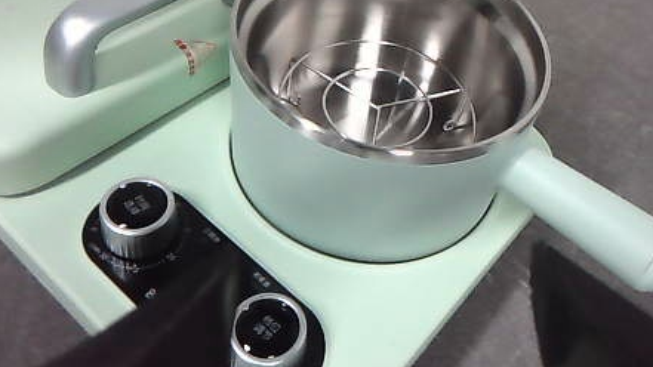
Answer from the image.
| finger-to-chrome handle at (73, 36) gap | 24.7 cm. |
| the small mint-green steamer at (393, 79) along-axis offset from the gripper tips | 25.2 cm. |
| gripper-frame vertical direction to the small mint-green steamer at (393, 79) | Down. |
